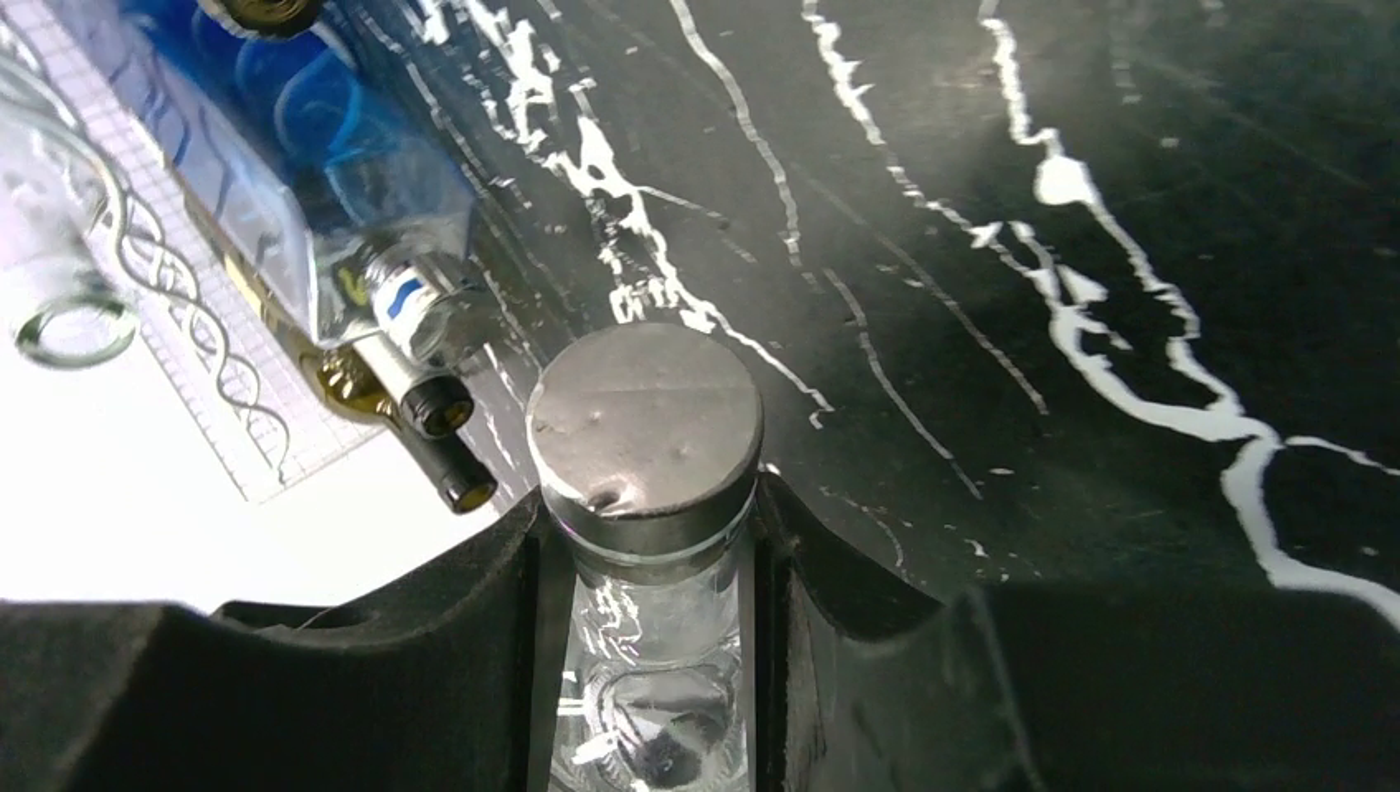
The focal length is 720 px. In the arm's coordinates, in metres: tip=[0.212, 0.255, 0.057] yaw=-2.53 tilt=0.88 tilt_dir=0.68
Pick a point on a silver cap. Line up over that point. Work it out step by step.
Silver cap: pixel (644, 416)
Going straight down, the gripper lands at: (809, 383)
Error right in the picture: about 0.013 m, after correcting for the viewing angle (in raw pixels, the point is left of the landing spot)
Error up in the picture: about 0.050 m, after correcting for the viewing angle (in raw pixels, the point is below the landing spot)
Picture right, in the arm's axes = (cos(yaw), sin(yaw)) = (cos(-2.53), sin(-2.53)) = (-0.819, -0.574)
Picture up, in the arm's axes = (-sin(yaw), cos(yaw)) = (0.574, -0.819)
Move = error right * picture right + error up * picture up = 0.013 * (-0.819, -0.574) + 0.050 * (0.574, -0.819) = (0.018, -0.048) m
Target = tip + move = (0.212, 0.255) + (0.018, -0.048) = (0.230, 0.207) m
Length of the move = sqrt(0.018^2 + (-0.048)^2) = 0.051 m
Lined up already (within 0.02 m)? 0.051 >= 0.02, so no
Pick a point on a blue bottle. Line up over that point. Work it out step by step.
Blue bottle: pixel (327, 188)
Going straight down, the gripper lands at: (809, 383)
Error right in the picture: about -0.161 m
Error up in the picture: about -0.012 m, after correcting for the viewing angle (in raw pixels, the point is above the landing spot)
Picture right, in the arm's axes = (cos(yaw), sin(yaw)) = (cos(-2.53), sin(-2.53)) = (-0.819, -0.574)
Picture up, in the arm's axes = (-sin(yaw), cos(yaw)) = (0.574, -0.819)
Move = error right * picture right + error up * picture up = -0.161 * (-0.819, -0.574) + (-0.012) * (0.574, -0.819) = (0.125, 0.102) m
Target = tip + move = (0.212, 0.255) + (0.125, 0.102) = (0.337, 0.357) m
Length of the move = sqrt(0.125^2 + 0.102^2) = 0.161 m
Lined up already (within 0.02 m)? 0.161 >= 0.02, so no
